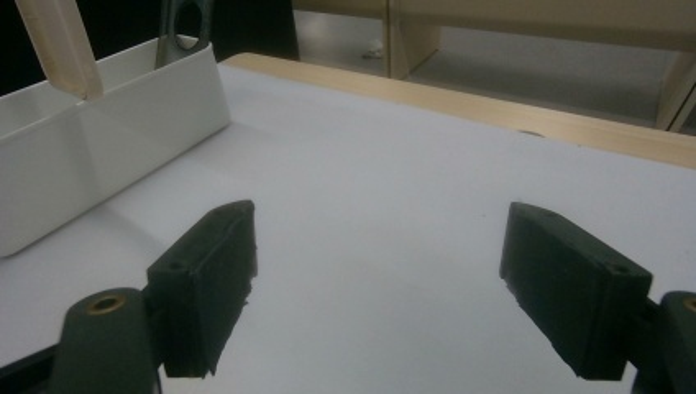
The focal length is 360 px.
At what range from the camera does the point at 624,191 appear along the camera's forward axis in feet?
0.95

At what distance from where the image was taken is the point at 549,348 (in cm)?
20.6

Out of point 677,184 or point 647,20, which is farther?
point 647,20

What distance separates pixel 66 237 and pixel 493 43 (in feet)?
8.14

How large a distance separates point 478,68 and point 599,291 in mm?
2214

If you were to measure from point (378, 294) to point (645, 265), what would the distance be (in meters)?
0.18

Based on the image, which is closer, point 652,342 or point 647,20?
point 652,342

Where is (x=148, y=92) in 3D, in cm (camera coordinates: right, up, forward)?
(-19.1, 10.1, 34.1)

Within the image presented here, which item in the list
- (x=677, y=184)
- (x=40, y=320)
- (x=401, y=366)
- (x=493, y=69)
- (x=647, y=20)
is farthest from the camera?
(x=493, y=69)

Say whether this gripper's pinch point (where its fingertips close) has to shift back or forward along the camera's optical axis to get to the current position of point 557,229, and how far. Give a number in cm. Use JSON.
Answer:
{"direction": "back", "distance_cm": 3.2}

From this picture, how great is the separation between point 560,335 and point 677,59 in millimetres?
2059

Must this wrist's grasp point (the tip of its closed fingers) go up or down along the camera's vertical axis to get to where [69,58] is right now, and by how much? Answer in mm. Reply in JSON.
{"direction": "up", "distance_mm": 99}

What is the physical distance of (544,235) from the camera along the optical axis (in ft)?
0.27

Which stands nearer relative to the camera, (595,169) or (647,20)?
(595,169)

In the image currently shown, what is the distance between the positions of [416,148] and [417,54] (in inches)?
74.67

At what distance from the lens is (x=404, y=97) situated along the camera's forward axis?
0.49m

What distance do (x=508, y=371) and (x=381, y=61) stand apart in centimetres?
222.0

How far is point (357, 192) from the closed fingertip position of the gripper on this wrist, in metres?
0.21

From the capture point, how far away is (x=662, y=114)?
1411mm

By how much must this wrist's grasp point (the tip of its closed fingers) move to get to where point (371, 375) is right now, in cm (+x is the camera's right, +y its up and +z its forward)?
(0.5, -9.7, 9.4)

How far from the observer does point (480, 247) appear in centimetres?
26.6

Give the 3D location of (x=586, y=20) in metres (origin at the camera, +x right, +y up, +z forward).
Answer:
(0.892, 0.659, 1.318)

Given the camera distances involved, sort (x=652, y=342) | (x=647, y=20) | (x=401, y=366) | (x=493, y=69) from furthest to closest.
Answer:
1. (x=493, y=69)
2. (x=647, y=20)
3. (x=401, y=366)
4. (x=652, y=342)

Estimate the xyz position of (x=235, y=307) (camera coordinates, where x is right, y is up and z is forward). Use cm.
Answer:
(-2.6, -2.5, 8.2)

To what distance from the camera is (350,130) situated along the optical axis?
0.40 meters

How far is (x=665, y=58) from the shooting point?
1882mm

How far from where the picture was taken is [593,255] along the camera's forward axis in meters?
0.07
